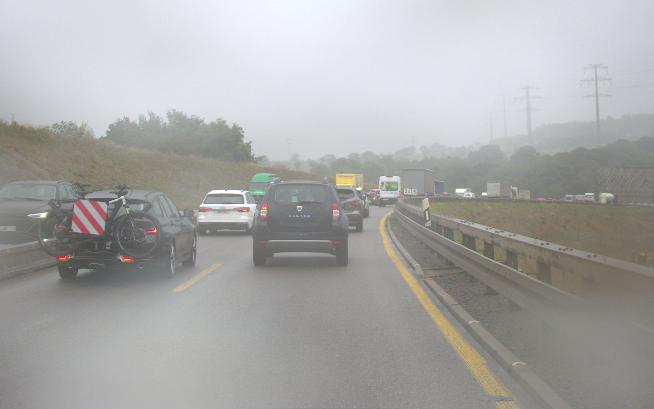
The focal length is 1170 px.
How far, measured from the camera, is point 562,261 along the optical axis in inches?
397

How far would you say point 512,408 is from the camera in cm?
808

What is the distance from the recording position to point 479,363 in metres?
10.0

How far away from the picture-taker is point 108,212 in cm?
1706

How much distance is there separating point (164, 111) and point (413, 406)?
9848mm

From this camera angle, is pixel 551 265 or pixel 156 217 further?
pixel 156 217

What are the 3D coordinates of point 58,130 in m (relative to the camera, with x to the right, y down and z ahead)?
(-3.86, -1.01, 16.88)

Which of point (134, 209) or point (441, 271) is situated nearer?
point (134, 209)

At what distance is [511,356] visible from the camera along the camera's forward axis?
9.92m

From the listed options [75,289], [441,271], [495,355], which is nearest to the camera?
[495,355]

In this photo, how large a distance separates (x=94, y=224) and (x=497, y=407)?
10043 millimetres

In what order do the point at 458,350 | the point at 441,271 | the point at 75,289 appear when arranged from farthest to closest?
the point at 441,271, the point at 75,289, the point at 458,350

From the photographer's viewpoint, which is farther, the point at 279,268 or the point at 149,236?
the point at 279,268

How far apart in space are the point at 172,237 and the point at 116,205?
0.94 meters

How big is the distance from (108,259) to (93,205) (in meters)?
0.83

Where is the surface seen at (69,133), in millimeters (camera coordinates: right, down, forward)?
(-3707, -963, 16926)

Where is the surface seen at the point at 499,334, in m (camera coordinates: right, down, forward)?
(1.72, 1.32, 11.54)

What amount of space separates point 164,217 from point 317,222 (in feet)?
14.9

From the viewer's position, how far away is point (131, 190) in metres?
17.2

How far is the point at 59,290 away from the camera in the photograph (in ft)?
55.4

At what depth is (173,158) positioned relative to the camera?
17.1 m

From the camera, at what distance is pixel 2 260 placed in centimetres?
1677

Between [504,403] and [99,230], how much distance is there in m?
9.83
